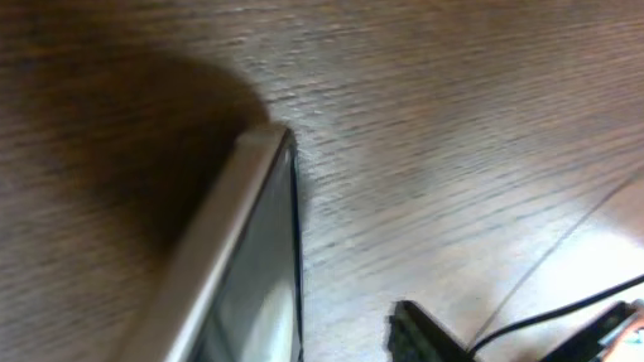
Prompt: Range to pixel (x=43, y=327)? Give it in centimetres. Tell me briefly.
Response: It's roughly 7.4 cm from the lens.

Prompt: Which is nearer to the camera, would you say: pixel (x=19, y=334) or pixel (x=567, y=5)? Tell me briefly.
Response: Pixel (x=19, y=334), by the look of it.

Prompt: Estimate depth: pixel (x=342, y=188). Give it in centimetres. Tell me briefly.
Response: Pixel (x=342, y=188) sits about 9.6 cm away.

Prompt: I need to know: is pixel (x=37, y=322) over 5.6 cm from the camera?
Response: yes

Prompt: the depth at pixel (x=80, y=226)? Give it in centimetres. Tell me briefly.
Response: Pixel (x=80, y=226) sits about 6.6 cm away.

Prompt: Please report the distance between the lens and pixel (x=474, y=56). Give it in centimetres. Tell me briefly.
Response: 9.4 cm, roughly.

Prompt: So how far is pixel (x=567, y=5) from pixel (x=80, y=226)? Give it in centimetres. Tell me briefly.
Response: Around 11.9 cm, point to point.

